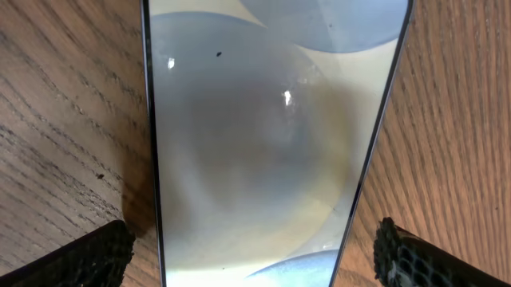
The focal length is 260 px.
### For a straight-on approach to the phone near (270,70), what lateral and vertical repositioning does the gripper need first? Answer in a sentence.
Translate 5 mm right and 57 mm up.

### Along the gripper's pointing direction, how far is the fingertip plane from the phone? Tell me briefly.
13 mm forward.

